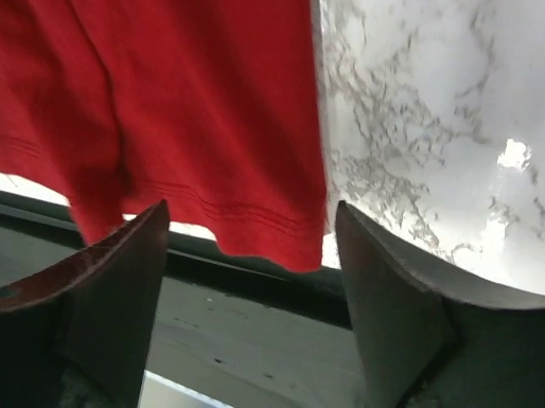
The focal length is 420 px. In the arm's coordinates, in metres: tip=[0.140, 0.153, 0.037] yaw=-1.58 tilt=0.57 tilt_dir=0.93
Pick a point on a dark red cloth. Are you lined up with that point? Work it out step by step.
Dark red cloth: pixel (127, 42)
Going straight down, the gripper lands at: (271, 188)
Error right in the image: about -0.062 m
Error up in the image: about 0.048 m
Image right, in the arm's axes = (cos(yaw), sin(yaw)) = (cos(-1.58), sin(-1.58)) = (-0.009, -1.000)
Image up, in the arm's axes = (-sin(yaw), cos(yaw)) = (1.000, -0.009)
Move = error right * image right + error up * image up = -0.062 * (-0.009, -1.000) + 0.048 * (1.000, -0.009) = (0.049, 0.062) m
Goal = tip + move = (0.140, 0.153) + (0.049, 0.062) = (0.189, 0.215) m
Distance to move = sqrt(0.049^2 + 0.062^2) = 0.079 m
Lined up (within 0.02 m)? 0.079 >= 0.02, so no
